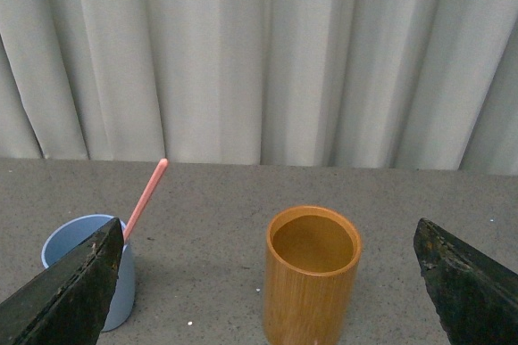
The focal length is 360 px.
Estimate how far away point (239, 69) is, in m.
0.547
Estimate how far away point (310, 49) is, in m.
0.538
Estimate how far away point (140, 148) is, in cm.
63.2
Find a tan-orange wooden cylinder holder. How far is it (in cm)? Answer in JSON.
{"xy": [311, 281], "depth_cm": 28.2}
